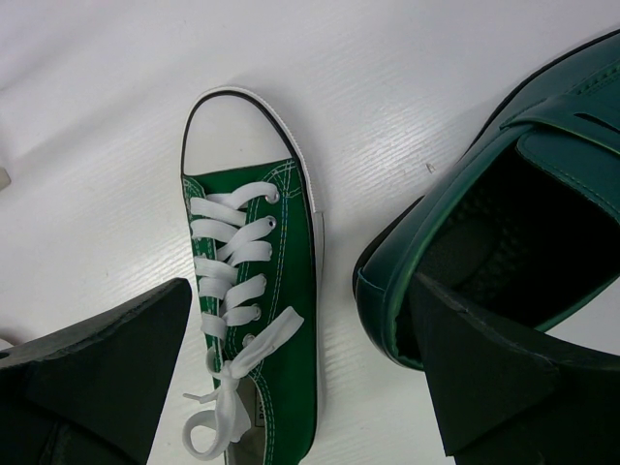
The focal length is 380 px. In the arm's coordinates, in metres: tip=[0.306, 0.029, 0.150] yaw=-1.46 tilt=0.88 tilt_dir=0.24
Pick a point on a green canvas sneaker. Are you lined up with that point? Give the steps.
Green canvas sneaker: at (255, 217)
Spot straight below the gripper: (331, 261)
Error right in the image ≈ -0.039 m
Error up in the image ≈ 0.029 m
Image right, in the arm's axes = (cos(yaw), sin(yaw)) = (cos(-1.46), sin(-1.46)) = (0.111, -0.994)
Image up, in the arm's axes = (-sin(yaw), cos(yaw)) = (0.994, 0.111)
Move = error right × image right + error up × image up = -0.039 × (0.111, -0.994) + 0.029 × (0.994, 0.111) = (0.024, 0.042) m
New position = tip + move = (0.306, 0.029) + (0.024, 0.042) = (0.330, 0.071) m
Length of the move = √(0.024² + 0.042²) = 0.048 m
Lined up (within 0.02 m)? 0.048 ≥ 0.02, so no
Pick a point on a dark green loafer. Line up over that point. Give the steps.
Dark green loafer: at (515, 232)
Spot straight below the gripper: (331, 261)
Error right in the image ≈ 0.113 m
Error up in the image ≈ 0.020 m
Image right, in the arm's axes = (cos(yaw), sin(yaw)) = (cos(-1.46), sin(-1.46)) = (0.111, -0.994)
Image up, in the arm's axes = (-sin(yaw), cos(yaw)) = (0.994, 0.111)
Move = error right × image right + error up × image up = 0.113 × (0.111, -0.994) + 0.020 × (0.994, 0.111) = (0.032, -0.110) m
New position = tip + move = (0.306, 0.029) + (0.032, -0.110) = (0.338, -0.081) m
Length of the move = √(0.032² + (-0.110)²) = 0.115 m
Lined up to begin with (within 0.02 m)? 0.115 ≥ 0.02, so no
